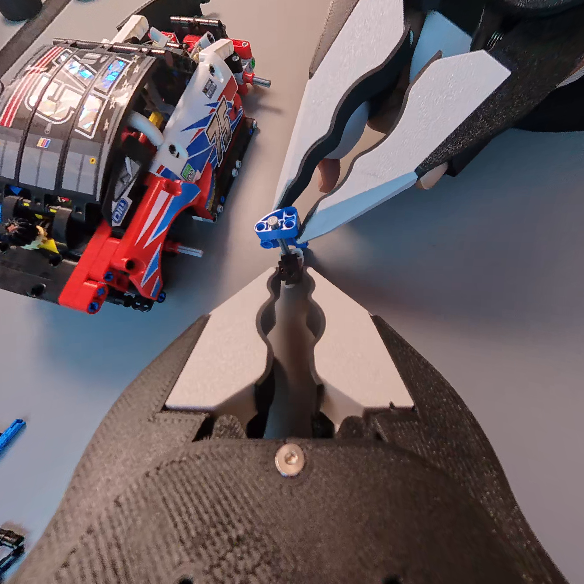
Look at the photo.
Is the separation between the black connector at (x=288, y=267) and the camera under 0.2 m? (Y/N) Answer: Y
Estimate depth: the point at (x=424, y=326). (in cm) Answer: approx. 14.7 cm
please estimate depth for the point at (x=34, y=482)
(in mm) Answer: approx. 137 mm
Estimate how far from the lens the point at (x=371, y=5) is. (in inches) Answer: approx. 3.9 in
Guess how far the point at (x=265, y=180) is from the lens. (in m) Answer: approx. 0.185 m
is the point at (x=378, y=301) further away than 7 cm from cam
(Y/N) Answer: Y
